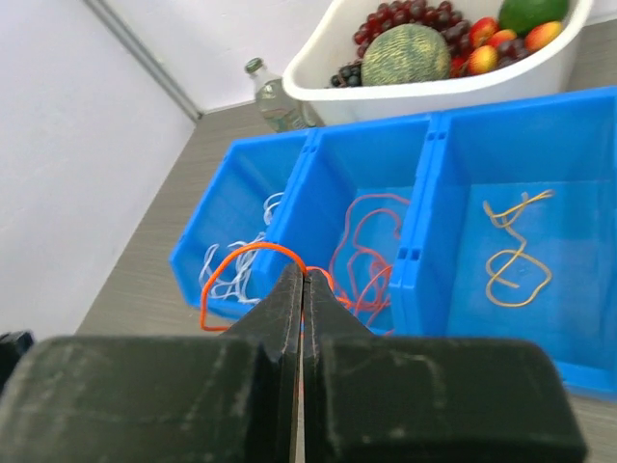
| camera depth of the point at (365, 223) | 493 millimeters |
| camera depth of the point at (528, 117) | 347 millimeters |
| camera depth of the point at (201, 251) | 498 millimeters |
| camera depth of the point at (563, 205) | 385 millimeters |
